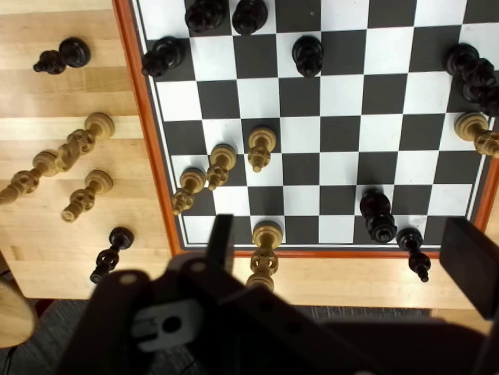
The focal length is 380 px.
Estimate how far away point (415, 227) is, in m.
0.440
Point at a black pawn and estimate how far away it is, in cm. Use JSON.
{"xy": [120, 237], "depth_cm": 48.6}
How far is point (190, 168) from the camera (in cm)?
42.0
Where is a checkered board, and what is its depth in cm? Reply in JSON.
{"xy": [360, 119], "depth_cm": 37.7}
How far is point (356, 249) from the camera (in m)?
0.464
